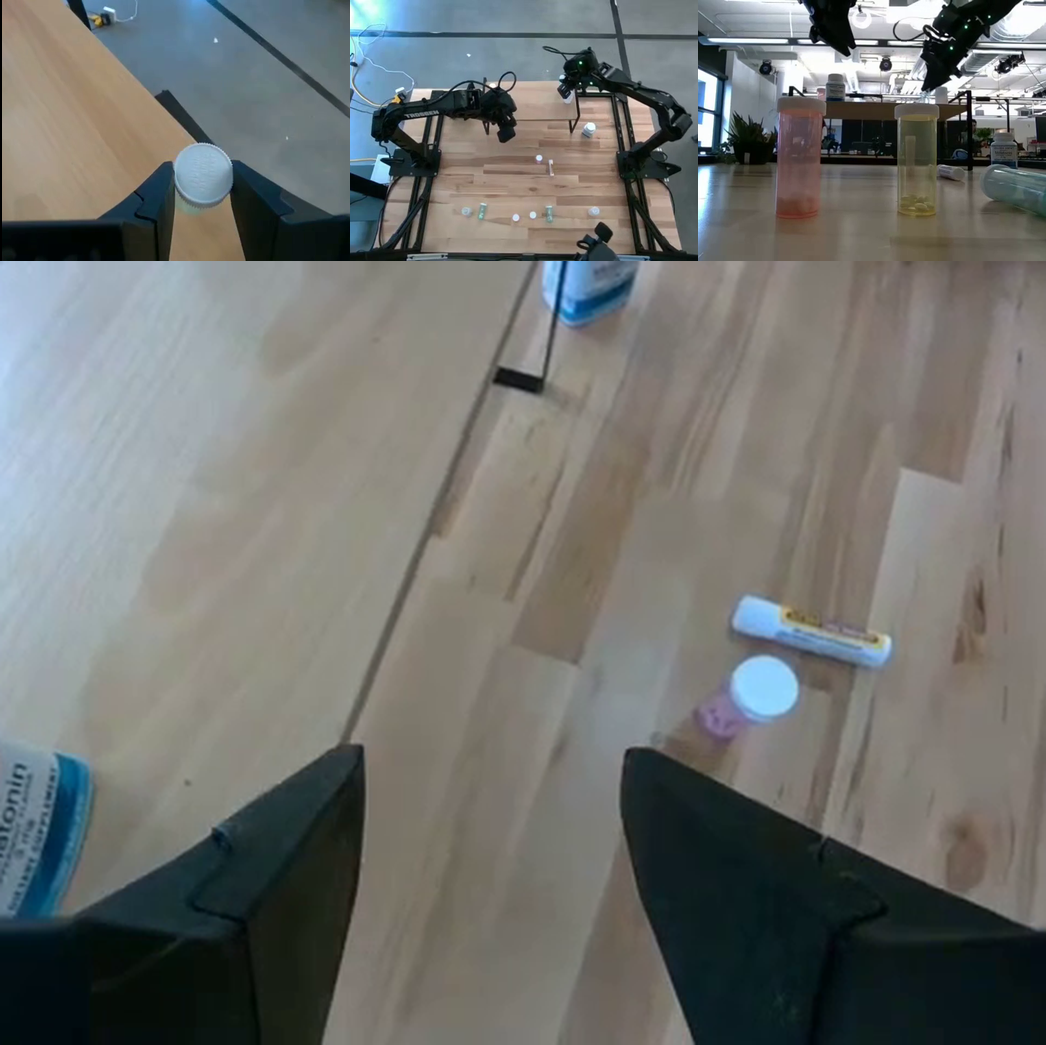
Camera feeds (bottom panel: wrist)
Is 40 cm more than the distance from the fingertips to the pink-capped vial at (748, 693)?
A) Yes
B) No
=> A
